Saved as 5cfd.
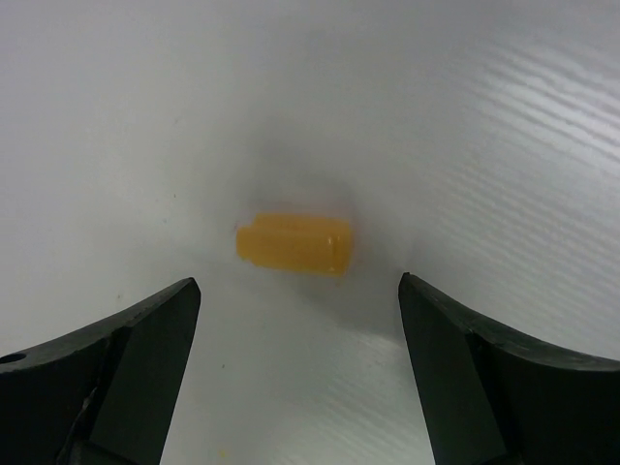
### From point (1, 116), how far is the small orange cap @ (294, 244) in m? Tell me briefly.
It comes to 0.186 metres.

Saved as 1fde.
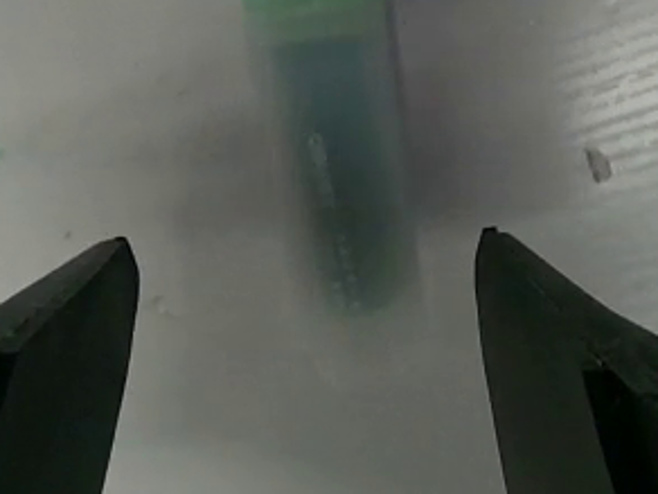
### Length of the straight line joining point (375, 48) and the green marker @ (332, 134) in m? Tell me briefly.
That's roughly 0.019 metres.

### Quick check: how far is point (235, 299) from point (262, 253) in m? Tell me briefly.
Close to 0.013 metres.

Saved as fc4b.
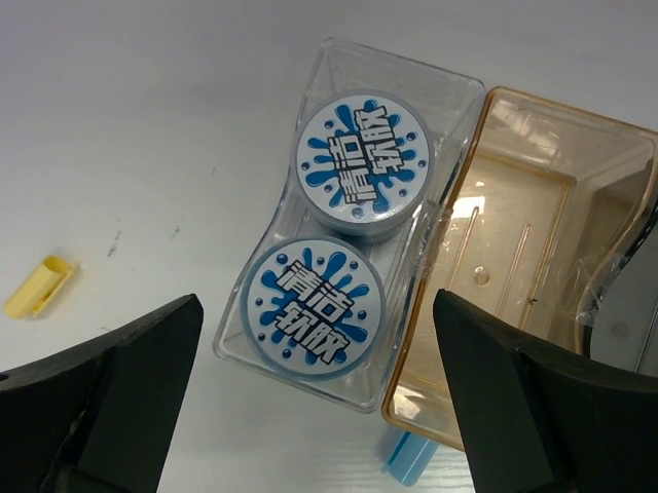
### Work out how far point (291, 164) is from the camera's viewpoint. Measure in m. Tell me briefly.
0.183 metres.

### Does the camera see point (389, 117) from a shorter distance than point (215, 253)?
Yes.

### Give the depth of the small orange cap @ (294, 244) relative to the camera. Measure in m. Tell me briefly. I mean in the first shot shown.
Its depth is about 0.149 metres.

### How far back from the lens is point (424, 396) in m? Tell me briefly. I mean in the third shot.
Roughly 0.231 metres from the viewpoint.

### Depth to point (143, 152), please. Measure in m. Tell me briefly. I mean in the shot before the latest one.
0.171 metres, roughly.

